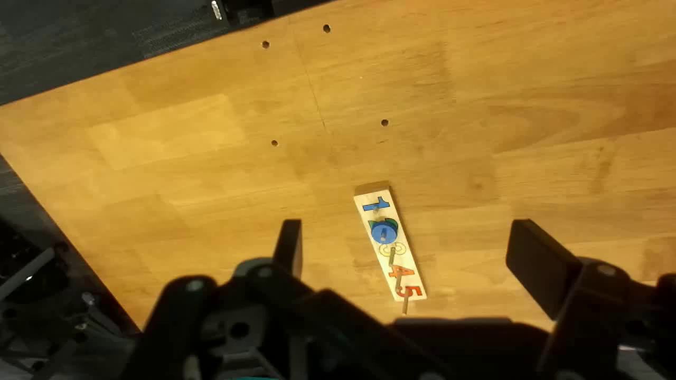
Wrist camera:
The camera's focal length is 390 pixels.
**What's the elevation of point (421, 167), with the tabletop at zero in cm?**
0.0 centimeters

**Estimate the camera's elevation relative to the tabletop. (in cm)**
45.9 centimeters

